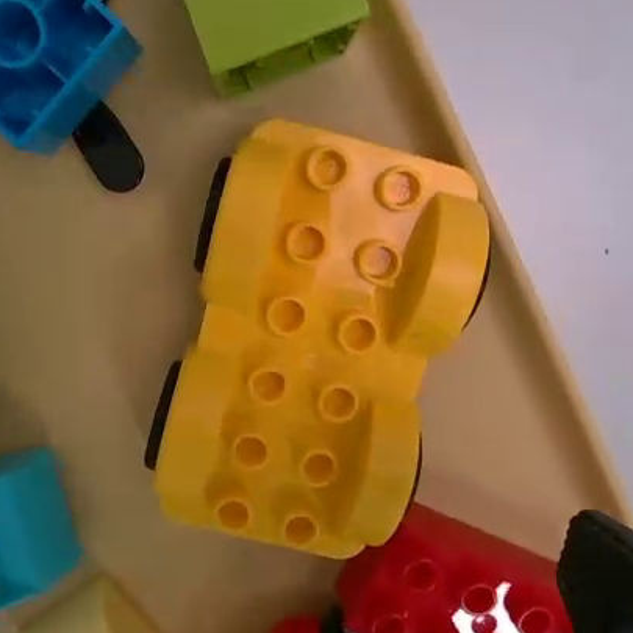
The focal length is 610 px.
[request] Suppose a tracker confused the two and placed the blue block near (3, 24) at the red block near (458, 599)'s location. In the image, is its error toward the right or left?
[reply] right
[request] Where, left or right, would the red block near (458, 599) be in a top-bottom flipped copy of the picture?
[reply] right
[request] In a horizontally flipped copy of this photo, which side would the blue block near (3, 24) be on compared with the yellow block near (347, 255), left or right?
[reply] right
